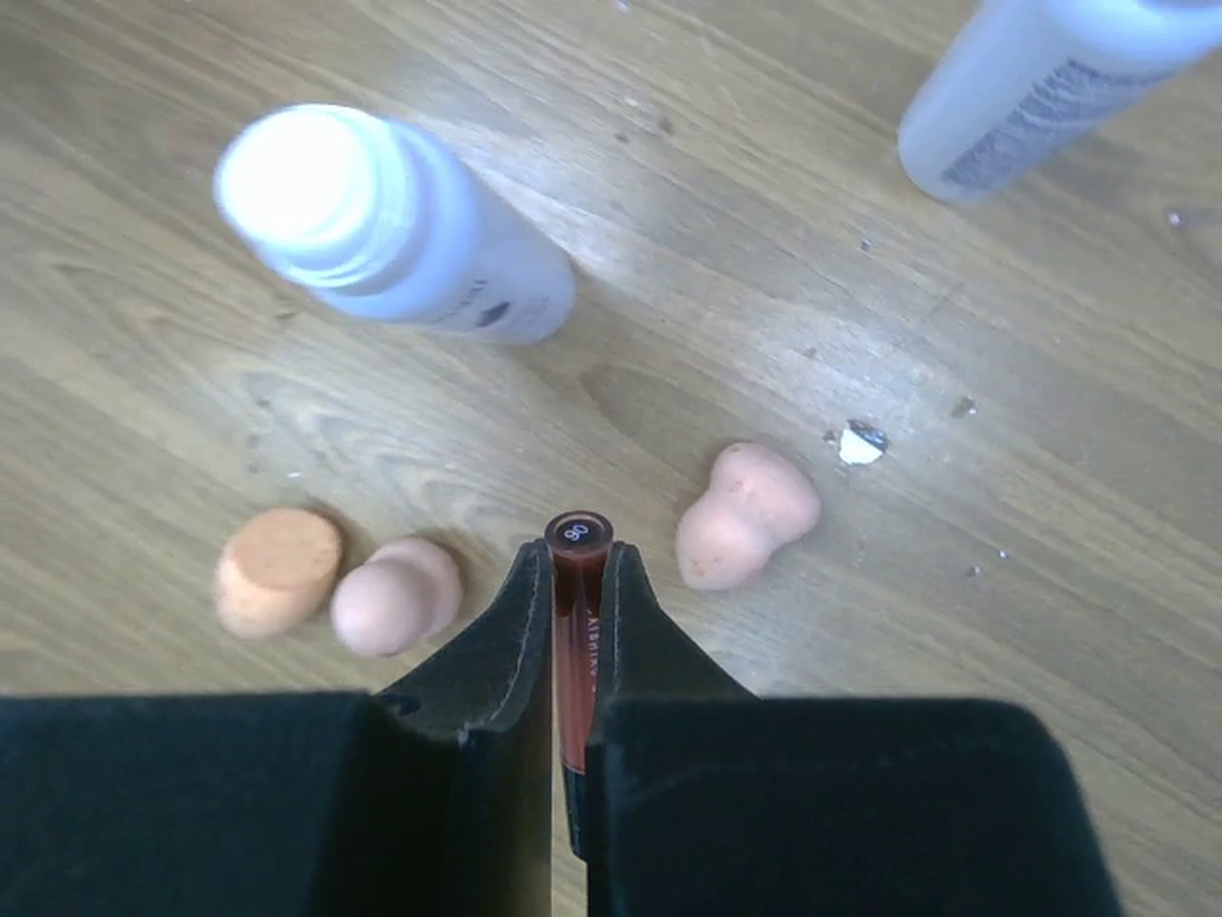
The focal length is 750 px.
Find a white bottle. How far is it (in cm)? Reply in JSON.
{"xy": [350, 201], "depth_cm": 13.0}
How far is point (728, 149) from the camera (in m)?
0.264
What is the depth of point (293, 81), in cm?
28.1
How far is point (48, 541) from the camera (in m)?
0.318
